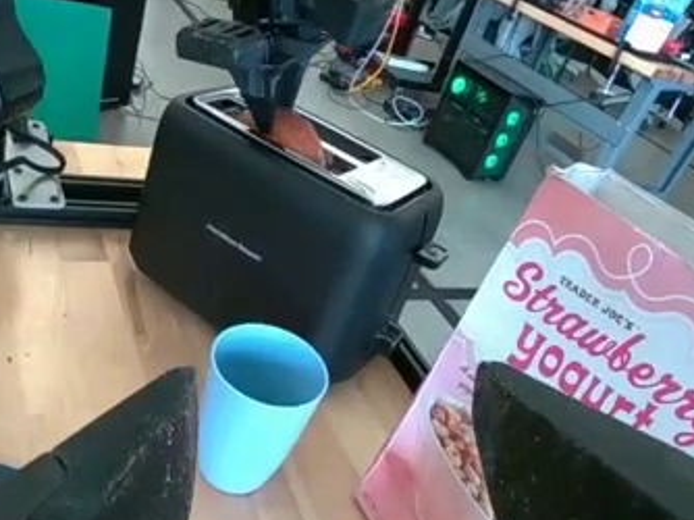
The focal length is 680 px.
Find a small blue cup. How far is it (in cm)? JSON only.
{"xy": [269, 381], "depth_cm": 47.6}
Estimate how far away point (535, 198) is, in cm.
35.8
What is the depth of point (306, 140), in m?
0.543
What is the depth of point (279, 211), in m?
0.520
